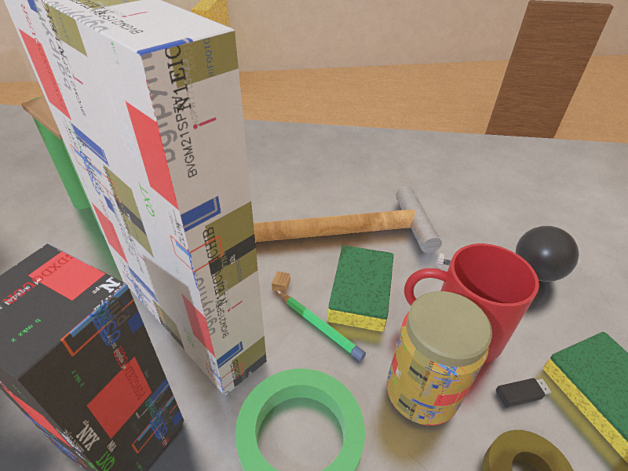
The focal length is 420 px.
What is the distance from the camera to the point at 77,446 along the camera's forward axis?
10.46 inches

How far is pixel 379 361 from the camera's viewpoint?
432mm

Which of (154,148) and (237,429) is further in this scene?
(237,429)

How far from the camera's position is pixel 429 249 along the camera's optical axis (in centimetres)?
54.4

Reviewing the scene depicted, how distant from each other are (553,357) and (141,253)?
39.8 centimetres

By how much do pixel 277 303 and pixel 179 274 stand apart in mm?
187

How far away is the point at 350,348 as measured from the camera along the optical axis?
0.432 meters

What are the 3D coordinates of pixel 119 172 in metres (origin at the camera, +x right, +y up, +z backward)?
(-0.136, 0.044, -0.297)

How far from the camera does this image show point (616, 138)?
2.401 m

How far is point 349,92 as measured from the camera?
276.7 cm

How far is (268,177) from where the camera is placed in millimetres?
664

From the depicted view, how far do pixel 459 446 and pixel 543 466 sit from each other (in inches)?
2.60

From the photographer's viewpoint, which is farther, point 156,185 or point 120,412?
point 120,412

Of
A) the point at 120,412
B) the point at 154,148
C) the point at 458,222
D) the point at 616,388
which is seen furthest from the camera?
the point at 458,222

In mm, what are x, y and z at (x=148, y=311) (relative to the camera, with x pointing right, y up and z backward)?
(-183, -84, -472)

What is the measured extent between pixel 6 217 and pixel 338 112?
2.173m

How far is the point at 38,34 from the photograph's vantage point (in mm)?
280

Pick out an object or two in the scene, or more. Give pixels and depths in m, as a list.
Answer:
- sponge (361, 288): 0.466 m
- ball (549, 252): 0.476 m
- plug (522, 392): 0.401 m
- pencil (324, 327): 0.449 m
